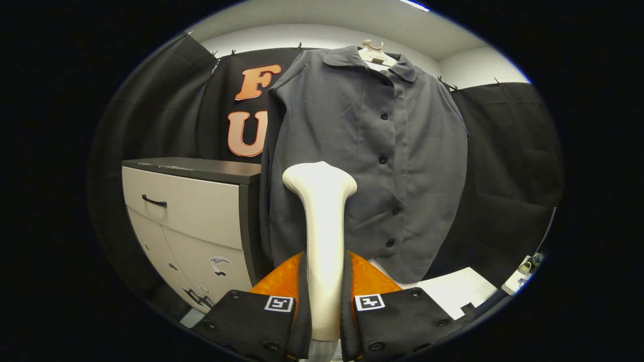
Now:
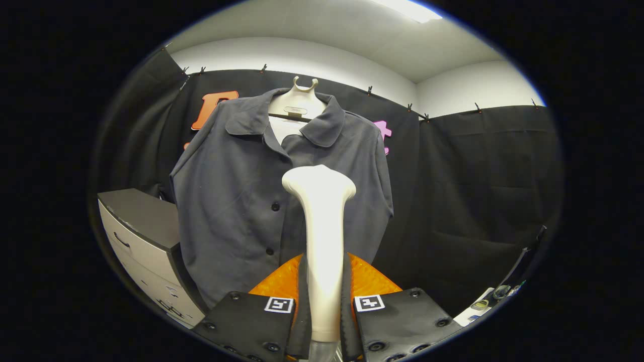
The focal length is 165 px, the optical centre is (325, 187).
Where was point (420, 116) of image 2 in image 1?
[451, 87]
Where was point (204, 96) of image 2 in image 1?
[244, 72]
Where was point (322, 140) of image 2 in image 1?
[406, 76]
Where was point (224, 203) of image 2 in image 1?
[338, 114]
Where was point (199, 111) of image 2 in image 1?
[242, 84]
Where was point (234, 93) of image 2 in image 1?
[276, 66]
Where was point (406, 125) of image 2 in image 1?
hidden
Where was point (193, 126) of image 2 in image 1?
[237, 97]
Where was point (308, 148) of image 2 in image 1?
[397, 80]
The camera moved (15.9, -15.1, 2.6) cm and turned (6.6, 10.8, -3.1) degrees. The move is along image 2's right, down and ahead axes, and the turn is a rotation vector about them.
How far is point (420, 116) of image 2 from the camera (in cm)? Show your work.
Match in image 1: (451, 87)
Lens distortion: too large to triangulate
Depth by eye ≈ 113.4 cm
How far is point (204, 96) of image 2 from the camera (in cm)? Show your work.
Match in image 1: (244, 72)
Lens distortion: too large to triangulate
Depth by eye ≈ 69.4 cm
